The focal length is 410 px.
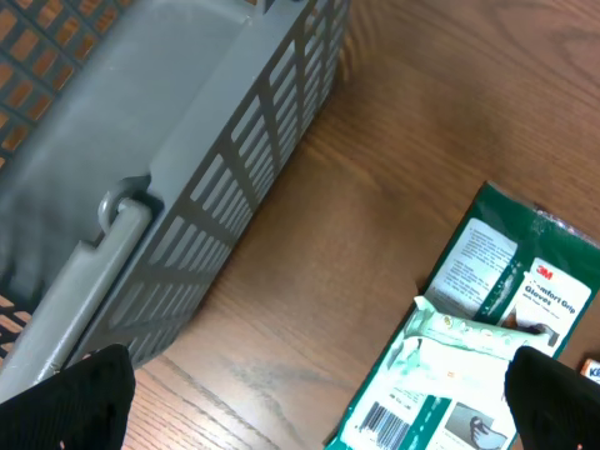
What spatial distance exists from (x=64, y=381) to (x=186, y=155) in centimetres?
8.3

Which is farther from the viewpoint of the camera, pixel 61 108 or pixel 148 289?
pixel 61 108

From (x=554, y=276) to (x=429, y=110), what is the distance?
0.205 m

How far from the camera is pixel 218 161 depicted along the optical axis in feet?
0.653

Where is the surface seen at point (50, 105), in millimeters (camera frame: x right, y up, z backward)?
(-241, 116, -400)

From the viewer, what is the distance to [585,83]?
0.420 meters

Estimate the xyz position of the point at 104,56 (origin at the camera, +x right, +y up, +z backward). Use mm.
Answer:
(-198, 171, -417)

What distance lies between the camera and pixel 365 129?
1.388 feet

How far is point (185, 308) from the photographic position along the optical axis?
0.318 meters

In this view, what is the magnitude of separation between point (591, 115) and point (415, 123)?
7.34 inches

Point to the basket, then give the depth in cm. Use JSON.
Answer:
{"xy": [163, 188], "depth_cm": 13.8}

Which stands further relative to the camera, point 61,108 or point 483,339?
point 61,108

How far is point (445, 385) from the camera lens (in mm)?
341

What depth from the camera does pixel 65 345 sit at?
0.433 ft

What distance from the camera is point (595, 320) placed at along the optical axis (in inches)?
14.63

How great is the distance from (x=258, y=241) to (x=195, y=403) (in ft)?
0.530

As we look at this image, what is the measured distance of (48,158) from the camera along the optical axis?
404 millimetres

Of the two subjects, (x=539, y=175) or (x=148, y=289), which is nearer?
(x=148, y=289)
